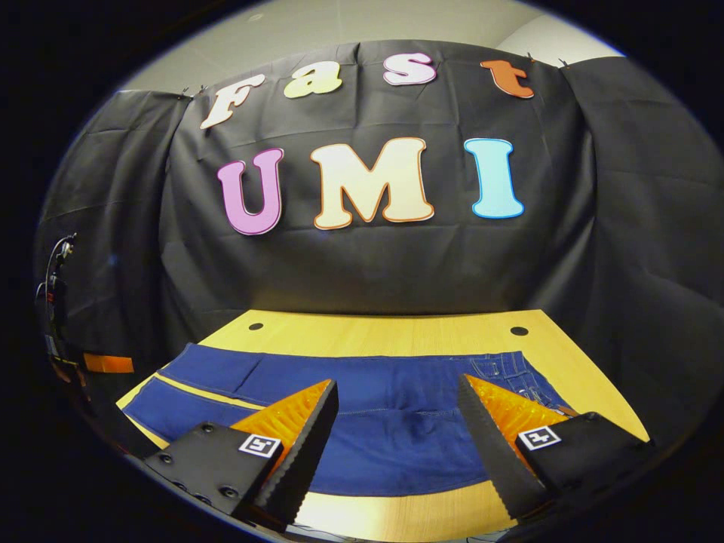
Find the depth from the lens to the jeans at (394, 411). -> 338 millimeters
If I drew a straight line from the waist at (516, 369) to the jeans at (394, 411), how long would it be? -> 260 millimeters
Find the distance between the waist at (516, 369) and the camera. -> 371 millimeters
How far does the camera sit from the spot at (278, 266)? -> 700 millimeters
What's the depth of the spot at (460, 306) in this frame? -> 627 millimeters
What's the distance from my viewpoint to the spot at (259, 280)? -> 722 millimeters
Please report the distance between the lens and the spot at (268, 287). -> 725 millimeters
